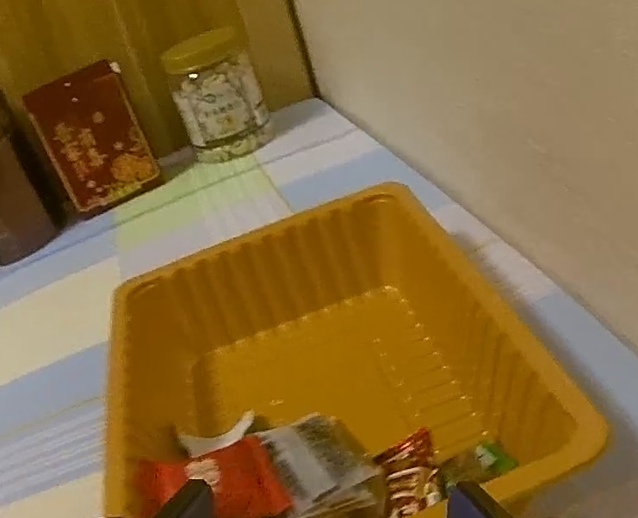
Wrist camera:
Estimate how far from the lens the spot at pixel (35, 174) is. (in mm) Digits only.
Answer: 710
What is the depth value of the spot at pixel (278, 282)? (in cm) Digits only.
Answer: 44.5
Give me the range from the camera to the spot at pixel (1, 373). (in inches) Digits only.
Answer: 20.6
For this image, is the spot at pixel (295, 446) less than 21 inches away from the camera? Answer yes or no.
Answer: Yes.
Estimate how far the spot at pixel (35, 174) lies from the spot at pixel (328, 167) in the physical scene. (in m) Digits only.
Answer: 0.347
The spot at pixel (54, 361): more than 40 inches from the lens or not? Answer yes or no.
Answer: No.
